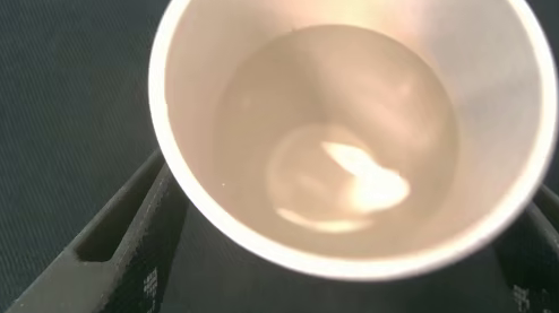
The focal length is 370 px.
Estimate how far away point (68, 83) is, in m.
0.176
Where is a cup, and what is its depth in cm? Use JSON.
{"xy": [352, 87], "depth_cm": 12.6}
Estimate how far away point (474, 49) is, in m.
0.097
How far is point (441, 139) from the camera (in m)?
0.114
